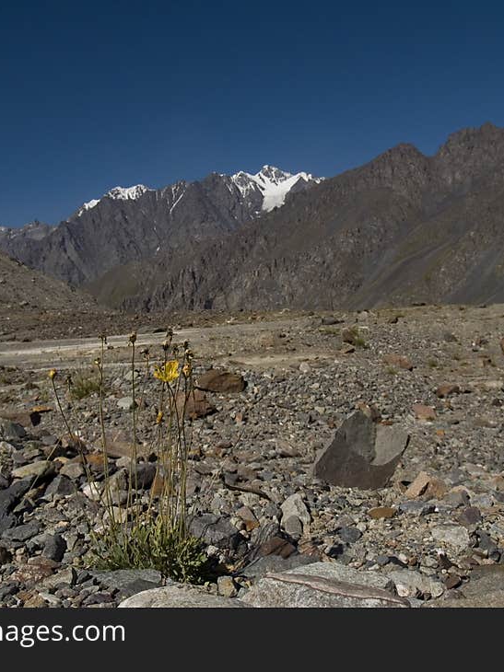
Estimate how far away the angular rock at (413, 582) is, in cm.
381.2
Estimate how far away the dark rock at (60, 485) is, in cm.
544.5
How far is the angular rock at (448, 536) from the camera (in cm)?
460.5
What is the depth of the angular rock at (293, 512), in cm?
519.5
